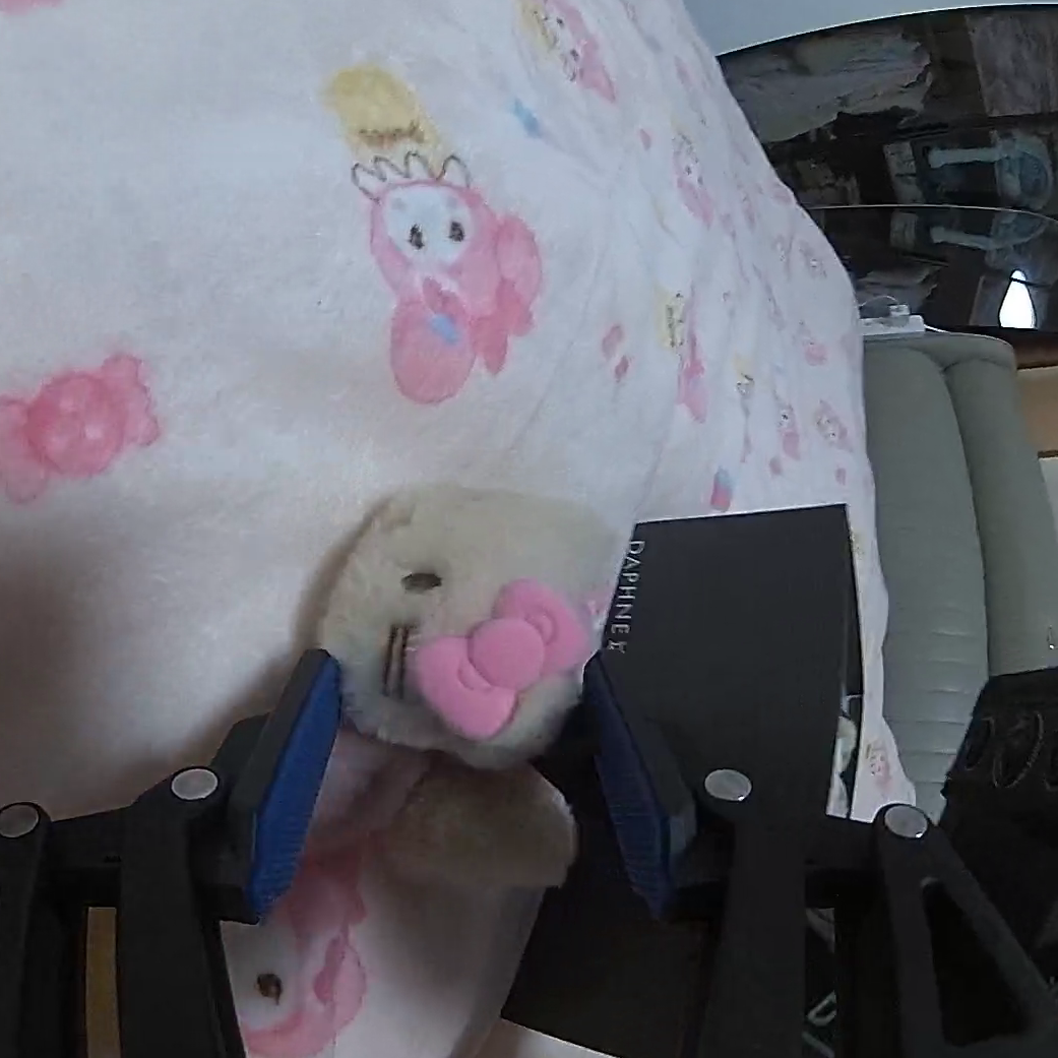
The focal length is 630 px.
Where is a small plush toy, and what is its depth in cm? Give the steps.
Position in the image: (461, 628)
Edge pixels: (342, 666), (574, 700)
Apparent span = sqrt((574 - 342)^2 + (700 - 666)^2) = 234 px
Actual span: about 4.4 cm
Depth = focal length * actual span / apparent span = 630 * 4.4 / 234 = 11.8 cm
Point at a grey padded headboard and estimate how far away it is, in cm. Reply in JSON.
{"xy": [959, 496], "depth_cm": 99.0}
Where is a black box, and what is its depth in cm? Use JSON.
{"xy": [736, 638], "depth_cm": 23.3}
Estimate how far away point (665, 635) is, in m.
0.252
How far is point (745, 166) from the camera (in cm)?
75.8
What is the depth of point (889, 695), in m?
0.836
